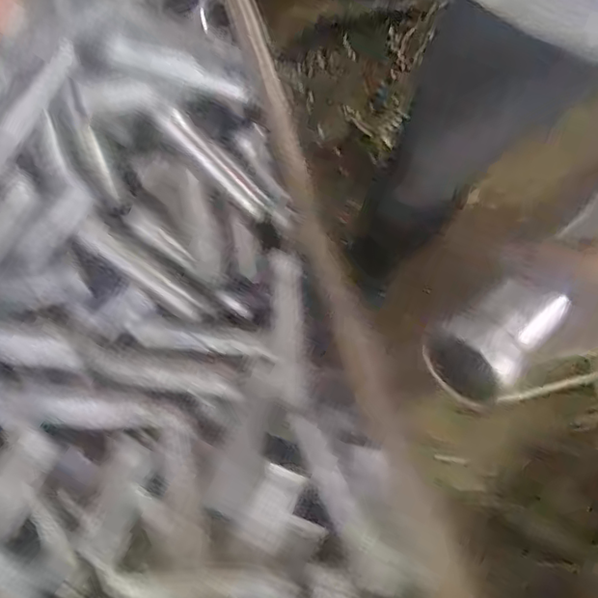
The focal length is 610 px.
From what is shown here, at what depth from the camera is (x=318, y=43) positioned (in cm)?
125.4

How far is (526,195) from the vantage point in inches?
45.87

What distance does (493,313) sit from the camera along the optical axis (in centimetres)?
39.3

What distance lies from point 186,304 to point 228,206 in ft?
0.461

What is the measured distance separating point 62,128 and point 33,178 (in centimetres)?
7.5

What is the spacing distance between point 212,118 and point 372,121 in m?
0.611

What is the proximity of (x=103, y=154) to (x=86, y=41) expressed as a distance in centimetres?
14.7

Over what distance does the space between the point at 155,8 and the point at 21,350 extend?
1.542 feet

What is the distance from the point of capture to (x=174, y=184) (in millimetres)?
806

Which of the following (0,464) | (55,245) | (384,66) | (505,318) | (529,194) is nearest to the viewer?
(505,318)

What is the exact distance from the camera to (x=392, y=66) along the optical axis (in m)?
1.328

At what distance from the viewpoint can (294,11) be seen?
1203mm

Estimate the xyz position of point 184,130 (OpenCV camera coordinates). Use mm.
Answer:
(-152, -225, 803)

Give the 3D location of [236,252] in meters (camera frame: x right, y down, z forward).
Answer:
(-0.082, -0.062, 0.806)

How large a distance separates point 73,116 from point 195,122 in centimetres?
15.7

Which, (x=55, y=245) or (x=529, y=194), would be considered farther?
(x=529, y=194)

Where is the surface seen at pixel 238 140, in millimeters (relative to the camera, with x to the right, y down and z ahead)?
(-81, -214, 812)

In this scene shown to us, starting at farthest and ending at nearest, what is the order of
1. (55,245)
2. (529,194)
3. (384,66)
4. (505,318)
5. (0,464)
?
(384,66), (529,194), (55,245), (0,464), (505,318)

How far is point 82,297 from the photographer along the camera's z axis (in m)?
0.794

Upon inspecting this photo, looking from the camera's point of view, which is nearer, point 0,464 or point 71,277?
point 0,464

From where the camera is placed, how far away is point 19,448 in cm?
70.0

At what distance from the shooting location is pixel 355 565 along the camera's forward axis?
0.771 m

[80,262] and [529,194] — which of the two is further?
[529,194]
